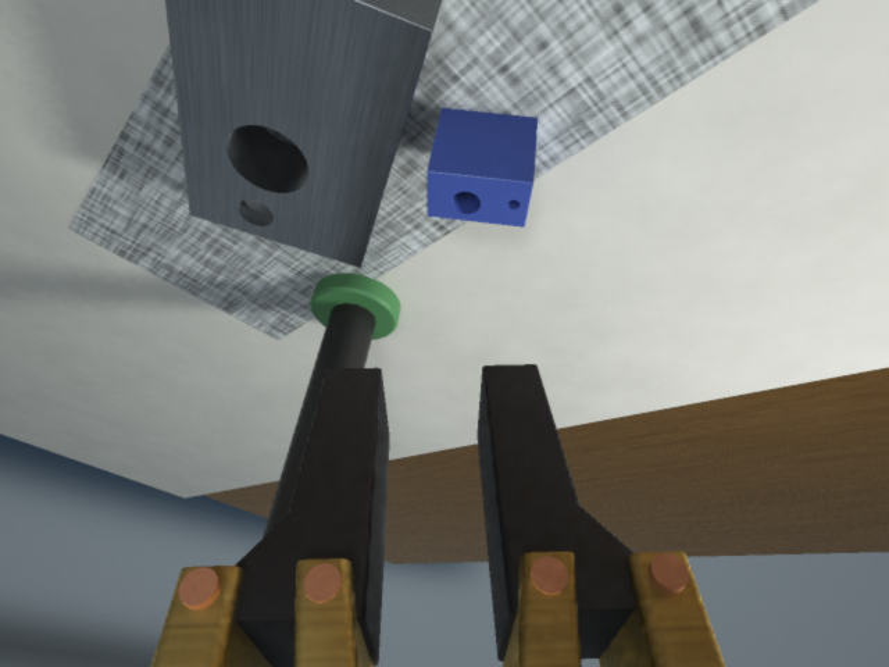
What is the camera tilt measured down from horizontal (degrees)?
34 deg.
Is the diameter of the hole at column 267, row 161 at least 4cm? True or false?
True.
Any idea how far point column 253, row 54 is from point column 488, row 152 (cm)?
14cm.
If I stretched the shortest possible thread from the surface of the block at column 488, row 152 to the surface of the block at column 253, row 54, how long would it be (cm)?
2cm.
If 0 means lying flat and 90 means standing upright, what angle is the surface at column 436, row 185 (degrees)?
0 deg.
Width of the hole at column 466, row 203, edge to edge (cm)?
2cm.
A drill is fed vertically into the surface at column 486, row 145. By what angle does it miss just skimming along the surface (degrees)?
0 deg.
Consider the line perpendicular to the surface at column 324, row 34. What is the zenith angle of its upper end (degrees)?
0 deg.
